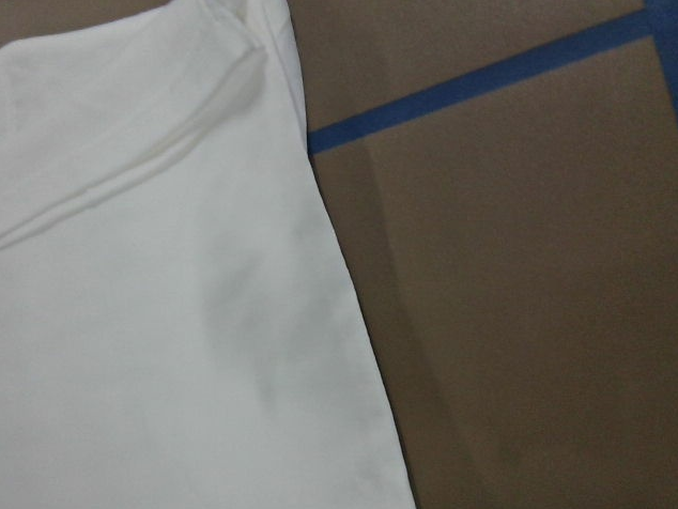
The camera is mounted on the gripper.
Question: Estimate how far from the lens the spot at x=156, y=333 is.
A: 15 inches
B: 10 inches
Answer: B

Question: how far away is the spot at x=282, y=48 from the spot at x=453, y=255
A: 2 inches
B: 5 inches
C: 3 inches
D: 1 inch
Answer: B

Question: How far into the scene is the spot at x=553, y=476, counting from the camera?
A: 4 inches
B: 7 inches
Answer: B

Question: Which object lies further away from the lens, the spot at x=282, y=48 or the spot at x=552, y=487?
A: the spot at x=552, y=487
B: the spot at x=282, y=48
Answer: B

